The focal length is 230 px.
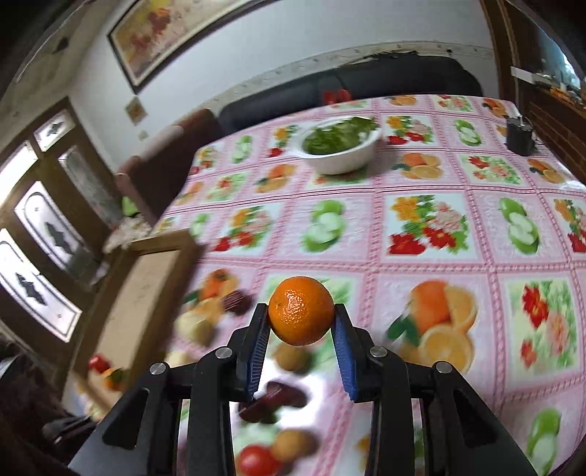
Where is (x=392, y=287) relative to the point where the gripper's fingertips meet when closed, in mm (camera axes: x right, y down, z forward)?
(83, -4, 62)

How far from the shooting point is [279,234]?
292 millimetres

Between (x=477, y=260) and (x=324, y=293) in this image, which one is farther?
(x=477, y=260)

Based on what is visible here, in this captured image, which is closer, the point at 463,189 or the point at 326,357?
the point at 326,357

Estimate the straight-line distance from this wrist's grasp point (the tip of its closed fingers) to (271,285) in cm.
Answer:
11.7

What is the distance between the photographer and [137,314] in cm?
27.9

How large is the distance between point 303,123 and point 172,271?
15.62 inches

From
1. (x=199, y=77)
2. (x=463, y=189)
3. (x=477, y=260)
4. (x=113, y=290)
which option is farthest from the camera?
(x=199, y=77)

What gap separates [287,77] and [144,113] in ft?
5.248

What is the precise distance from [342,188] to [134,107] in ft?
8.730

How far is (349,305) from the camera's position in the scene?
196mm

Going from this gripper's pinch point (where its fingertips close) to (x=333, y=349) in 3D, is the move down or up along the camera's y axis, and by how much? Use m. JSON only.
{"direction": "down", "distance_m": 0.044}

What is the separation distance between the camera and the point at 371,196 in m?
0.278

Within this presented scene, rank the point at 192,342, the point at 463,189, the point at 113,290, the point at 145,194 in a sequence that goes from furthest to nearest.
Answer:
the point at 145,194 > the point at 113,290 > the point at 463,189 > the point at 192,342

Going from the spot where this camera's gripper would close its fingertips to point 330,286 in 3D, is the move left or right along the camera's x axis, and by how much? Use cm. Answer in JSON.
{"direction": "right", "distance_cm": 3.0}

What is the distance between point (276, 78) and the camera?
1.307 metres

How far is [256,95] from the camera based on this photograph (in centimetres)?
133.8

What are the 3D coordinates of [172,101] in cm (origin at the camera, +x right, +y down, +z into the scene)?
(-119.7, -142.2, 153.1)

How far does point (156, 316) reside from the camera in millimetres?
237

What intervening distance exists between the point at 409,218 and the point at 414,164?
0.125 meters

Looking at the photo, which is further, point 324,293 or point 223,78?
point 223,78

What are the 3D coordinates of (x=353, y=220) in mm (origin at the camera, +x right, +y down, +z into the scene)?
(65, -38, 263)

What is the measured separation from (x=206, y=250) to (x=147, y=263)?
0.153 meters

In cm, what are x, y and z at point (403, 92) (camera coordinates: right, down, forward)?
(61.4, -94.0, 97.1)

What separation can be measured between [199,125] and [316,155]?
1.633 metres

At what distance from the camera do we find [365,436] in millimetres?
117

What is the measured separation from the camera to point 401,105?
0.369 m
